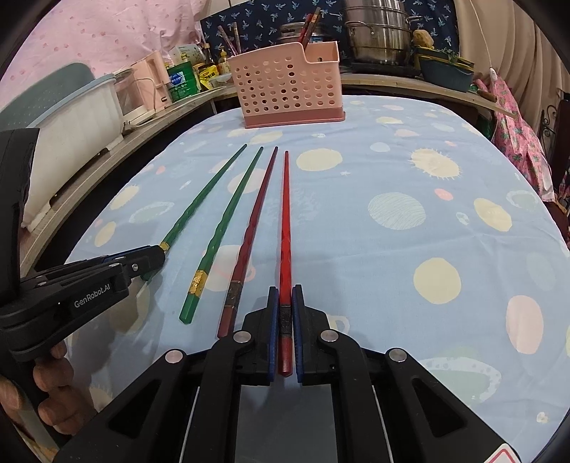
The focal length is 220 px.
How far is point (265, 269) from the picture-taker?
5.85 inches

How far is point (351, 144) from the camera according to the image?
0.25 metres

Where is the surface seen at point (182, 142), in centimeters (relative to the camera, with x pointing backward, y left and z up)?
(-41.0, 22.5, 21.2)

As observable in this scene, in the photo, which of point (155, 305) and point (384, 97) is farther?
point (384, 97)

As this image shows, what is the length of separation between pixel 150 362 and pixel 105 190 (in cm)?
41.5

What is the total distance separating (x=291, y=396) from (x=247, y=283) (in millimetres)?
78

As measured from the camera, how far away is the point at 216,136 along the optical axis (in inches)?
14.80

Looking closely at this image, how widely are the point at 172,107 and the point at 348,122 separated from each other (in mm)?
606

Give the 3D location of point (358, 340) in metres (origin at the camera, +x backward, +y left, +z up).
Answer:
(-0.105, -0.038, -0.054)

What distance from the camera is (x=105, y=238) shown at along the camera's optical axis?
0.23 m

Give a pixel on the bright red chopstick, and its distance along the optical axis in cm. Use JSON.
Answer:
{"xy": [285, 213], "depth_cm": 17.9}

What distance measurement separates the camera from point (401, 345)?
0.10 m

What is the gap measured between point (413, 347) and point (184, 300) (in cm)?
15.0

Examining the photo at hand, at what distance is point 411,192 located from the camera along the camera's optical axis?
0.17 metres

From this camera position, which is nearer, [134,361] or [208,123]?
[134,361]

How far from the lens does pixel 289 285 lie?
132 millimetres

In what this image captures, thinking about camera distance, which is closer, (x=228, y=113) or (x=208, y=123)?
(x=208, y=123)

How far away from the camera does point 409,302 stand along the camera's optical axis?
0.366 feet
